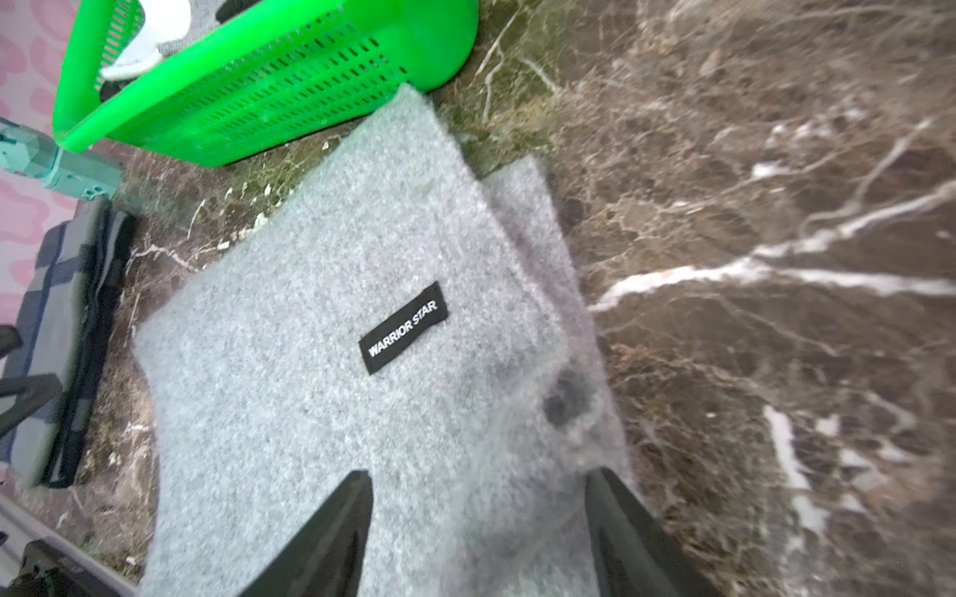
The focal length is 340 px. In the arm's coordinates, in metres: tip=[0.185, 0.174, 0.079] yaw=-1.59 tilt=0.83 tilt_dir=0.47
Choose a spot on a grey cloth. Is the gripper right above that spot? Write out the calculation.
Grey cloth: pixel (479, 428)
Where the gripper would land: (547, 451)
Gap right in the image ≈ -0.014 m
Gap up in the image ≈ 0.012 m
Image right, in the arm's axes = (cos(yaw), sin(yaw)) = (cos(-1.59), sin(-1.59)) = (-0.019, -1.000)
Image up, in the arm's axes = (-sin(yaw), cos(yaw)) = (1.000, -0.019)
Move = gap right × image right + gap up × image up = -0.014 × (-0.019, -1.000) + 0.012 × (1.000, -0.019) = (0.012, 0.014) m
Target = tip + move = (0.185, 0.174) + (0.012, 0.014) = (0.197, 0.188) m
Length of the move = √(0.012² + 0.014²) = 0.018 m
Lined up (within 0.02 m)? 0.018 < 0.02, so yes
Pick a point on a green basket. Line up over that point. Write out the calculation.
Green basket: pixel (300, 65)
Where the gripper would land: (547, 451)
Gap right in the image ≈ -0.113 m
Gap up in the image ≈ 0.191 m
Image right, in the arm's axes = (cos(yaw), sin(yaw)) = (cos(-1.59), sin(-1.59)) = (-0.019, -1.000)
Image up, in the arm's axes = (-sin(yaw), cos(yaw)) = (1.000, -0.019)
Move = gap right × image right + gap up × image up = -0.113 × (-0.019, -1.000) + 0.191 × (1.000, -0.019) = (0.193, 0.109) m
Target = tip + move = (0.185, 0.174) + (0.193, 0.109) = (0.378, 0.283) m
Length of the move = √(0.193² + 0.109²) = 0.222 m
Lined up before moving (within 0.02 m)? 0.222 ≥ 0.02, so no
